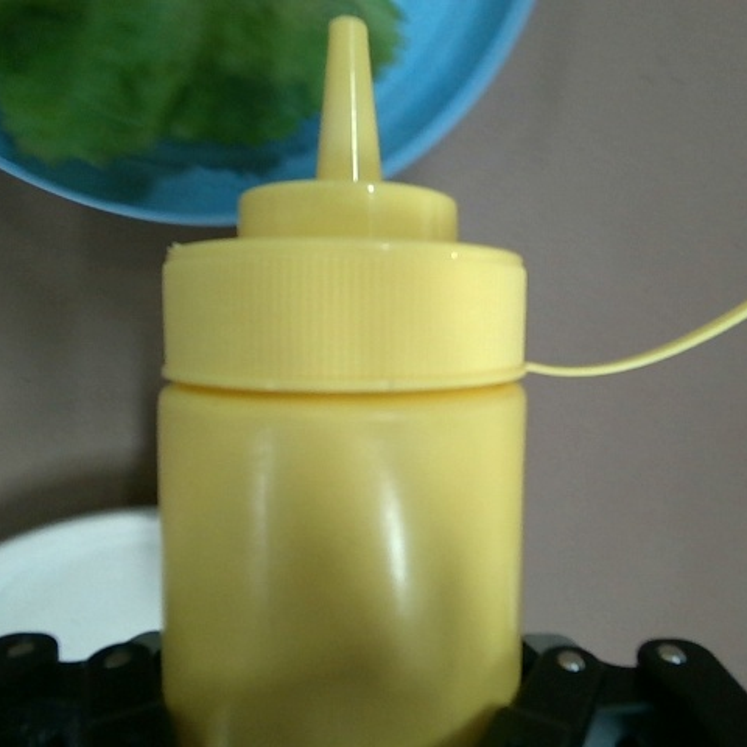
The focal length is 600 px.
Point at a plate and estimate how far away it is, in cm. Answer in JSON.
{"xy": [458, 42], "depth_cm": 18.1}
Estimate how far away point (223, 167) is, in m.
0.178
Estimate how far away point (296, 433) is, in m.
0.080
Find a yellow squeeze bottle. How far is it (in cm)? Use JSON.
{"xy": [344, 405], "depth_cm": 8.0}
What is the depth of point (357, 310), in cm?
7.9
